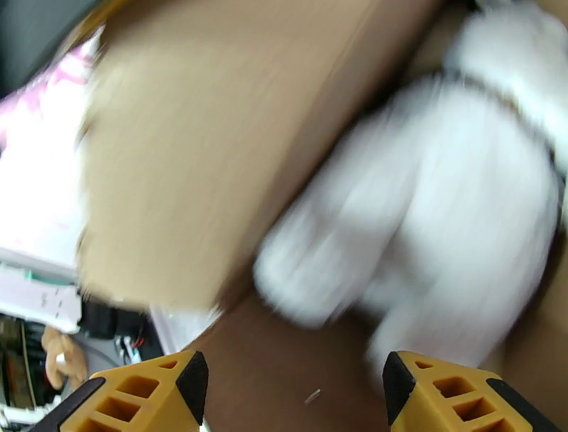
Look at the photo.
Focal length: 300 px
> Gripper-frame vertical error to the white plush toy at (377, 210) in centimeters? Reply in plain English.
About 3.9 cm up.
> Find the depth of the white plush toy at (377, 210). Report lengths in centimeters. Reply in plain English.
That's 10.6 cm.
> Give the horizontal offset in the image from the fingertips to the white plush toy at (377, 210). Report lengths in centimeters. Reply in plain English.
Roughly 2.8 cm to the right.
